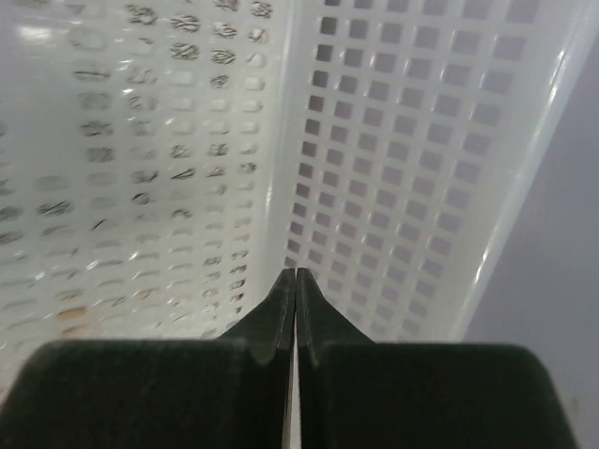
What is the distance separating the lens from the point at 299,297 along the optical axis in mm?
108

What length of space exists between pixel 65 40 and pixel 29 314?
0.348 ft

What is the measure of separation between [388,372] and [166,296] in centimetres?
17.2

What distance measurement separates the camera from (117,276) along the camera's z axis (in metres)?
0.165

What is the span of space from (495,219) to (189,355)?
138mm

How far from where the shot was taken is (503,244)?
0.153 metres

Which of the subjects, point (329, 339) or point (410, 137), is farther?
point (410, 137)

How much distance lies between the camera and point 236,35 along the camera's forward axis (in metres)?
0.151

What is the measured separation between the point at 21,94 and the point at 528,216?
0.187 metres

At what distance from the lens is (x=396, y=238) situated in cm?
16.5

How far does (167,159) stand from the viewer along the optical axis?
0.510 ft

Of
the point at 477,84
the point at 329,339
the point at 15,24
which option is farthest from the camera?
the point at 477,84

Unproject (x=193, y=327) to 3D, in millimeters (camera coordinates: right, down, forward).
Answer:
(-59, 57, 206)

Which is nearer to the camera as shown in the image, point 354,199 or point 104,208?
point 104,208

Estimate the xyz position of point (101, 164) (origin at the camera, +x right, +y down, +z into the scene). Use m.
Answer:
(-0.076, -0.023, 0.141)

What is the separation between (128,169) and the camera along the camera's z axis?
14.8cm

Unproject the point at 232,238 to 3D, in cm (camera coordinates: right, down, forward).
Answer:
(-3.6, 0.7, 19.6)

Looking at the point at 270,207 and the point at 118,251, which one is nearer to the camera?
the point at 118,251

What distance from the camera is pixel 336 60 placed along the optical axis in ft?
0.525

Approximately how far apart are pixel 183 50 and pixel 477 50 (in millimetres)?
107

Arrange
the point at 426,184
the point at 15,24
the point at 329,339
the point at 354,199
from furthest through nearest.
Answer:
the point at 354,199, the point at 426,184, the point at 15,24, the point at 329,339

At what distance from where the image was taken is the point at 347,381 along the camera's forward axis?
1.25 inches

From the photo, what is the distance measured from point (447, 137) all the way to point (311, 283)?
0.077 metres
